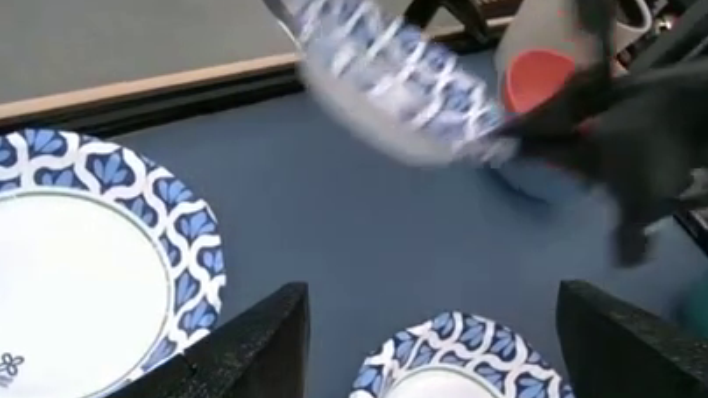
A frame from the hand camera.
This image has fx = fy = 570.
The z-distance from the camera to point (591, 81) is 33 centimeters.
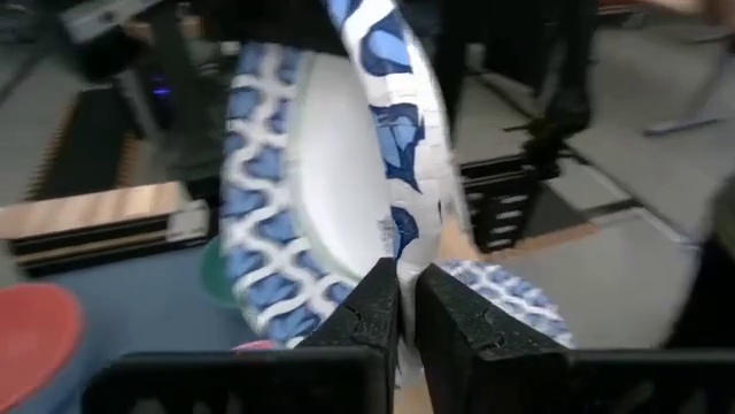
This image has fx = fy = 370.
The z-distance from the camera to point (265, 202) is 19 centimeters.
